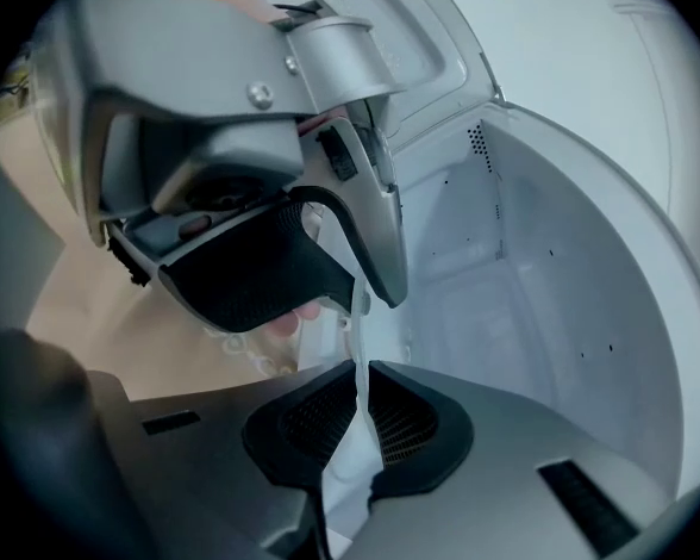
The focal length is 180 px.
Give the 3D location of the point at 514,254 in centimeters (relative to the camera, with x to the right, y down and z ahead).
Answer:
(25.4, -3.8, 21.4)

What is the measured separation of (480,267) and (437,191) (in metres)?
0.192

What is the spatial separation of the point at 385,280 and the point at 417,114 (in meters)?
0.151

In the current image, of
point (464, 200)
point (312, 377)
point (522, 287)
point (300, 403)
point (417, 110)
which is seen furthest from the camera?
point (522, 287)

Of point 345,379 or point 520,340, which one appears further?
point 520,340

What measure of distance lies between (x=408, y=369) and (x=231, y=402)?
67mm

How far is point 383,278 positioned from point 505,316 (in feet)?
0.888

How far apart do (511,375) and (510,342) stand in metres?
0.051

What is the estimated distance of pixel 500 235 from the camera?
22.0 cm

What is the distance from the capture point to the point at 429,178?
16.7 centimetres

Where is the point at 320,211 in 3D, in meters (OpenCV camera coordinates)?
(-0.038, -0.087, 0.220)

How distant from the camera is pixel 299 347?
0.522 feet

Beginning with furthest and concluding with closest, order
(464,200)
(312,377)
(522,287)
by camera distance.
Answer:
(522,287)
(464,200)
(312,377)

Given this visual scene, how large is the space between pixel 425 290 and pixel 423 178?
240 mm

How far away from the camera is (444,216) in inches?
8.78

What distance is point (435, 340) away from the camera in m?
0.306

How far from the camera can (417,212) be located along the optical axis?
0.224m

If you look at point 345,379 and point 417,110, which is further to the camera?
point 417,110

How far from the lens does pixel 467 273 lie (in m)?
0.304

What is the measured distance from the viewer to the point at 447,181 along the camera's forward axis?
169 millimetres

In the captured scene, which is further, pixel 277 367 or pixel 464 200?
pixel 464 200

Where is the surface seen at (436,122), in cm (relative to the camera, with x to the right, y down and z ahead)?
(7.5, -14.2, 11.8)

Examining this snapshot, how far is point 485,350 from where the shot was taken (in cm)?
23.7
